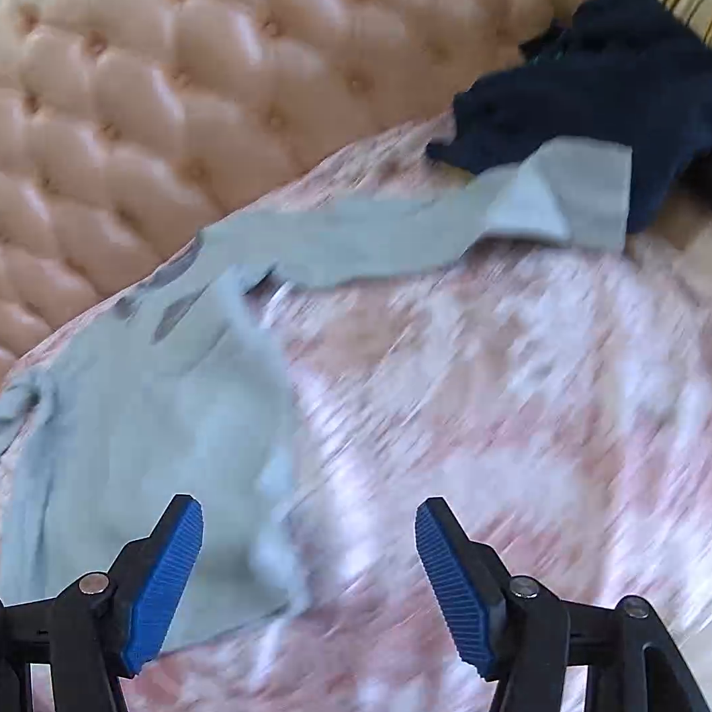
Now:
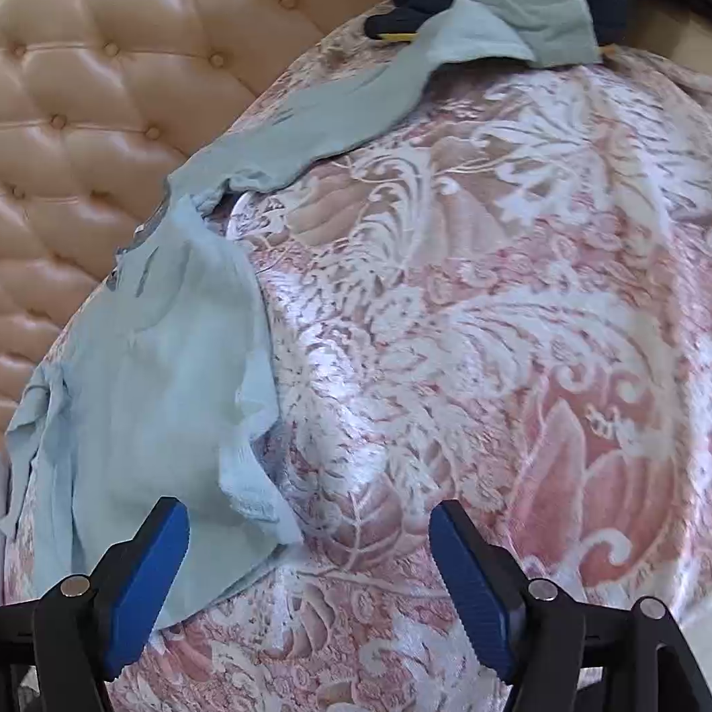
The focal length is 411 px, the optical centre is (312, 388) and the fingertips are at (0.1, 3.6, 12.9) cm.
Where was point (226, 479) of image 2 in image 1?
[252, 548]
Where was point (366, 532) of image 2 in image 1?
[352, 607]
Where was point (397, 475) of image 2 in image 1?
[385, 569]
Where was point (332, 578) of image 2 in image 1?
[315, 639]
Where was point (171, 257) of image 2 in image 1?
[207, 325]
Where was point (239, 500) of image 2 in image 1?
[256, 565]
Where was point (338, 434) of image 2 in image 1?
[342, 529]
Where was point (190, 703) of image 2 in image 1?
out of view
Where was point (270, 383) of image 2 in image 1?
[288, 476]
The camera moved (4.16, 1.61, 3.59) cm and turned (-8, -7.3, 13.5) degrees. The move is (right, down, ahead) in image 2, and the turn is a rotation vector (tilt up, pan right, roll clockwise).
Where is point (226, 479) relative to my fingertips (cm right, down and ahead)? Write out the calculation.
In image 1: (252, 548)
Lens distortion: small
Corrected for the turn = (252, 548) rotated by (8, 7.3, -13.5) degrees = (336, 488)
Disparity in x = 336 − 226 = 110 px
Pixels from centre = 336 − 312 = 24 px
Depth = (focal length × move right − pixels from centre × move ahead) / disparity = (411 × 4.16 − 24 × 3.59) / 110 = (1709.76 − 86.16) / 110 = 1623.6 / 110 = 14.8 cm
Right of the camera = (x − centre x) × depth / focal length = (226 − 312) × 14.8 / 411 = -3.1 cm
Down from the camera = (y − centre y) × depth / focal length = (479 − 388) × 14.8 / 411 = 3.3 cm
Offset = (right, down, depth) − fingertips = (-3.1, 3.3, 14.8) − (0.1, 3.6, 12.9) = (-3.2, -0.3, 1.9) cm
If I closed now, would that point be between the fingertips? no
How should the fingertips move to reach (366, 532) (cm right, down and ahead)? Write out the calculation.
In image 1: (352, 607)
Lens distortion: too large to triangulate
Estimated depth ≈ 14.0 cm
Right of the camera ≈ 1.9 cm
Down from the camera ≈ 5.1 cm
Offset = (right, down, depth) − fingertips = (1.9, 5.1, 14.0) − (0.1, 3.6, 12.9) = (1.8, 1.5, 1.1) cm
If I closed now, would that point be between the fingertips? maybe
